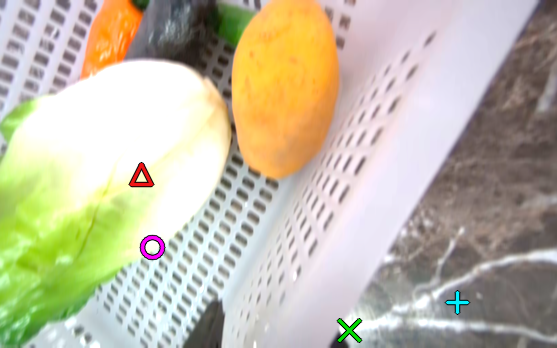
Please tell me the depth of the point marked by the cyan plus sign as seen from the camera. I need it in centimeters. 15.2cm
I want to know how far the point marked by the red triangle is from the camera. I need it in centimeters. 9.8cm
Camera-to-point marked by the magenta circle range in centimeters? 11.5cm
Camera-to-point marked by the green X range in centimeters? 16.4cm
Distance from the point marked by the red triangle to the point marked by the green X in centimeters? 16.6cm
